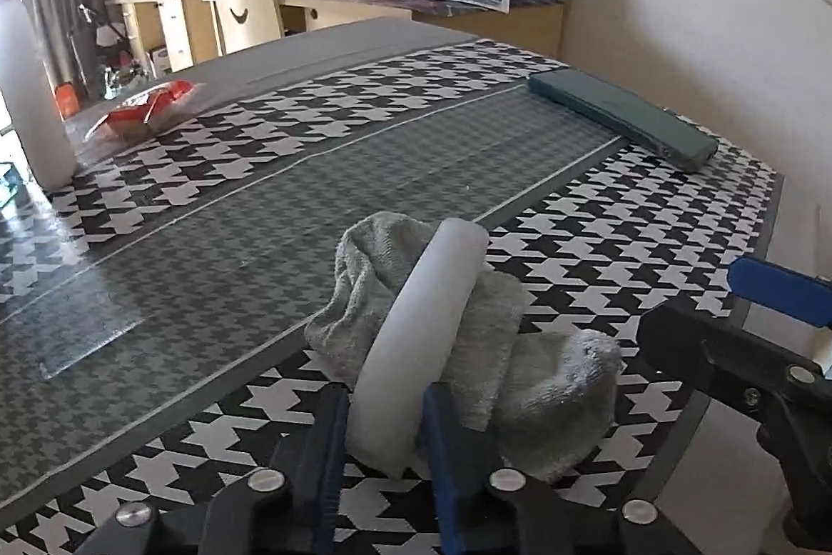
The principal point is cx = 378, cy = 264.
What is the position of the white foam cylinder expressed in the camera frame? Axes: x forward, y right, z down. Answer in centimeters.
(13.0, 1.2, 1.6)
